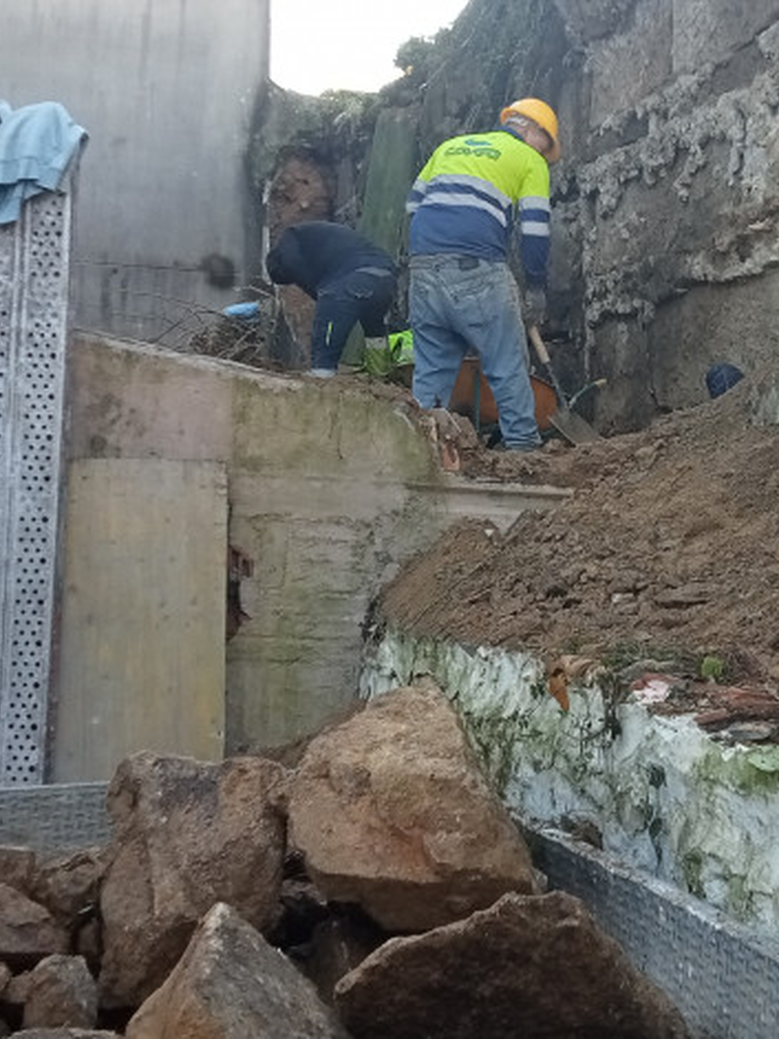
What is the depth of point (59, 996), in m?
2.338
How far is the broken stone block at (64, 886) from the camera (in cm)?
264.5
